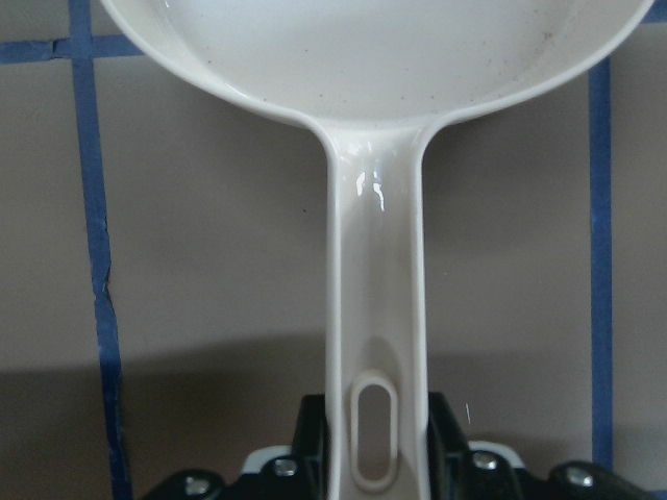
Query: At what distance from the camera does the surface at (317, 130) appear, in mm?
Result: ~162 millimeters.
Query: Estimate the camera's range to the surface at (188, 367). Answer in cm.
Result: ~23.5 centimeters.
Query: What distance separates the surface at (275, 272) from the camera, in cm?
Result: ~23.2 centimeters.
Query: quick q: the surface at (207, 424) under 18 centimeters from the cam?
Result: No.
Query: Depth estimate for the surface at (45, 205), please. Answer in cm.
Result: ~23.0 centimeters.
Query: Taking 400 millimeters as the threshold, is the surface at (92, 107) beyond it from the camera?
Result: No.
